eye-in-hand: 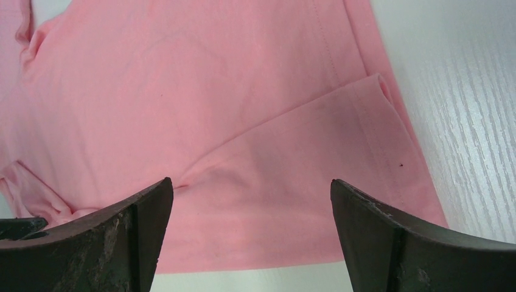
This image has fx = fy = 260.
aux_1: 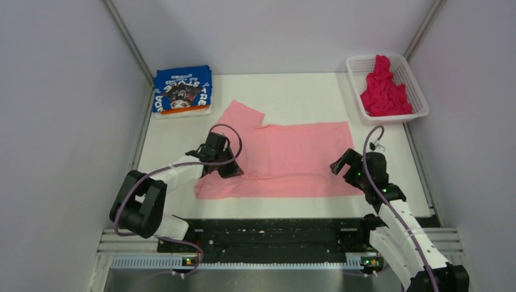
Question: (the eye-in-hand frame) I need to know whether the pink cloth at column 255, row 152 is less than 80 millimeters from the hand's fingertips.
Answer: yes

